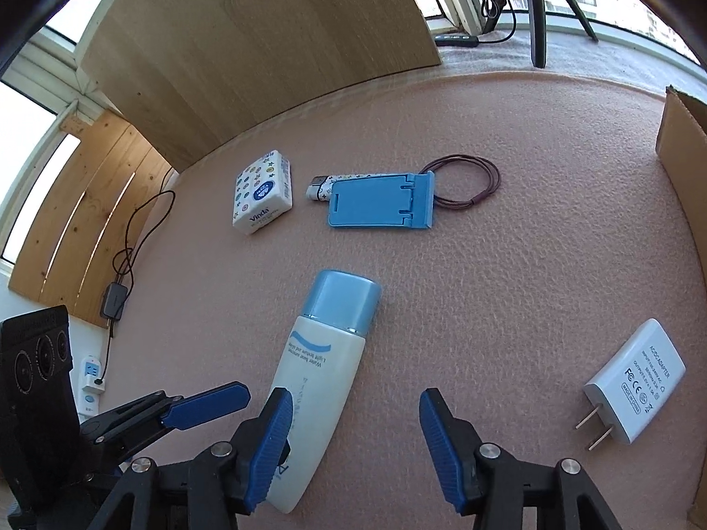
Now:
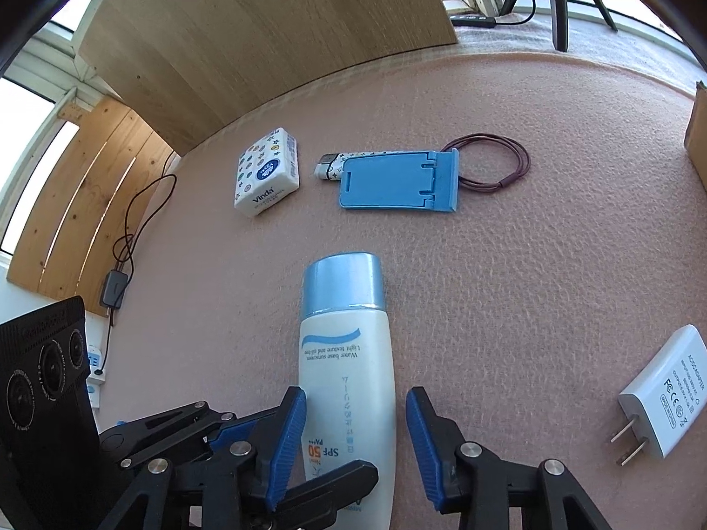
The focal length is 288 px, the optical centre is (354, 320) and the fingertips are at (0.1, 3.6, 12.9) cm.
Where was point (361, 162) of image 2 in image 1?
[348, 184]
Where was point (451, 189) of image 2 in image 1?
[427, 208]
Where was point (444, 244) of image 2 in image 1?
[420, 258]
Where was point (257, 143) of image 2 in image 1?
[253, 164]
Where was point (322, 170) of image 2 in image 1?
[313, 191]
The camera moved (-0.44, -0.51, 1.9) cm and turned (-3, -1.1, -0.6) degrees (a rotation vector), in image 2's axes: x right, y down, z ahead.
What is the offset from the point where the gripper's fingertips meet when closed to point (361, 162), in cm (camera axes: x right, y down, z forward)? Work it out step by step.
In image 1: (348, 184)
Lens distortion: too large to triangulate
Depth ≈ 16.3 cm
Right of the camera ≈ 0.5 cm
Down from the camera ≈ -10.1 cm
From the fingertips = (right, down, depth) - fingertips = (0.5, -10.1, 16.3) - (0.1, 3.6, 12.9) = (0.4, -13.7, 3.4) cm
Between the fingers? no
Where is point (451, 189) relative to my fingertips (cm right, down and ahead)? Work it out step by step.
In image 1: (427, 208)
Lens distortion: too large to triangulate
Depth ≈ 13.5 cm
Right of the camera ≈ 5.1 cm
Down from the camera ≈ -7.0 cm
From the fingertips = (right, down, depth) - fingertips = (5.1, -7.0, 13.5) - (0.1, 3.6, 12.9) = (5.0, -10.6, 0.6) cm
Between the fingers? no
